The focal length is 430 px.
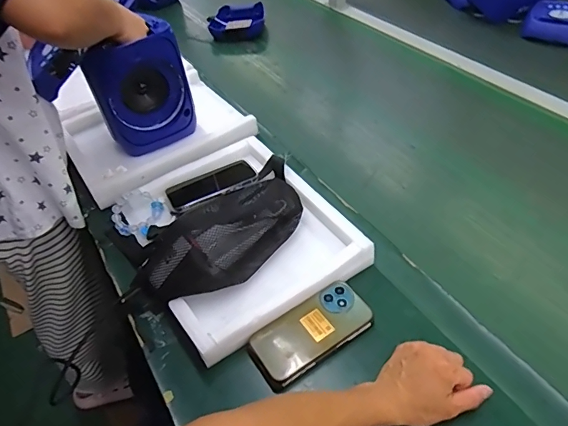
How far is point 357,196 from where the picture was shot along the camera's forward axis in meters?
0.78

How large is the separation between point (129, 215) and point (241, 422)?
0.48m

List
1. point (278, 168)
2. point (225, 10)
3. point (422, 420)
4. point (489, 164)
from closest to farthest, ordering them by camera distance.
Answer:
1. point (422, 420)
2. point (278, 168)
3. point (489, 164)
4. point (225, 10)

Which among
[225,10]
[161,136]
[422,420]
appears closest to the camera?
[422,420]

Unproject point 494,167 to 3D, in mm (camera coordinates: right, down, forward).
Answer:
(457, -99, 944)

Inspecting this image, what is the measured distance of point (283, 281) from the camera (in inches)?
23.90

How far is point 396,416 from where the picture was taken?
477mm

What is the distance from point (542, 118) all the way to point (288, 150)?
1.698 feet

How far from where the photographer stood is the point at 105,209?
779mm

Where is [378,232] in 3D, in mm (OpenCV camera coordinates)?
(156, 33, 716)

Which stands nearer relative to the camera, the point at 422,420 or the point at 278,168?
the point at 422,420

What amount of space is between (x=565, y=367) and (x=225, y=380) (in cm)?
44.0

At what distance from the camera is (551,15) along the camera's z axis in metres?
1.15

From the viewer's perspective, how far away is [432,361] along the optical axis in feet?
1.64

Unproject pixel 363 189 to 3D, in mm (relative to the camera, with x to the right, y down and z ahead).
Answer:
(145, -42, 791)

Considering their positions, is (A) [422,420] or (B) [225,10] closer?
(A) [422,420]

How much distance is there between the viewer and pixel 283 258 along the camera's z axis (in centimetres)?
64.5

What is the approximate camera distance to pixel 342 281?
2.065 feet

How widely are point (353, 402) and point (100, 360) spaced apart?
38.27 inches

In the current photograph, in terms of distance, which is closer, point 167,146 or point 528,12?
point 167,146

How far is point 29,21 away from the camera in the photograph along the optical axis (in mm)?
527

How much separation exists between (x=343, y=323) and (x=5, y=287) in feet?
4.90

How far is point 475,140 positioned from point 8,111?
920mm
